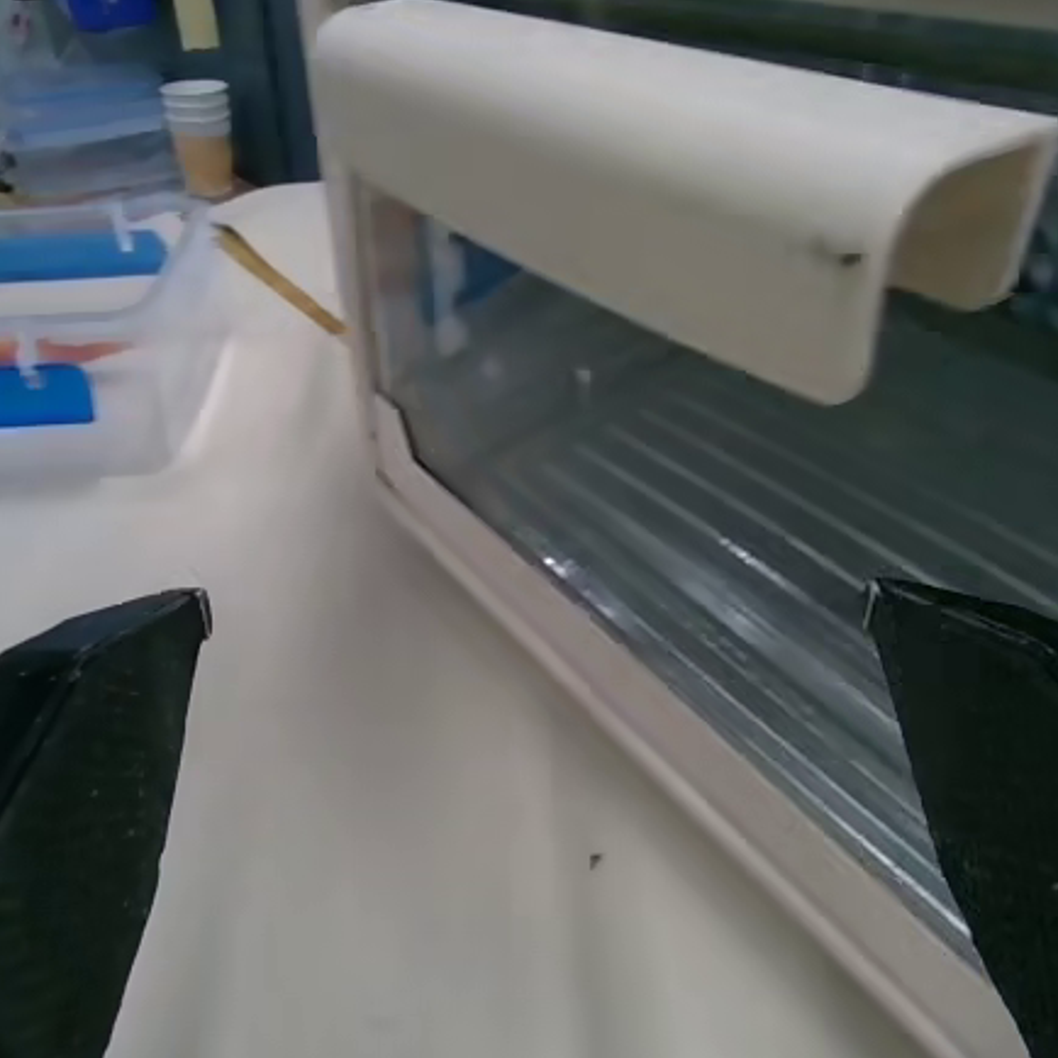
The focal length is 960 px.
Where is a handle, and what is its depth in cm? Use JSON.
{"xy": [683, 174], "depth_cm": 11.8}
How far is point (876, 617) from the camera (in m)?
0.101
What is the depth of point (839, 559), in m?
0.270
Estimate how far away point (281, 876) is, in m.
0.226
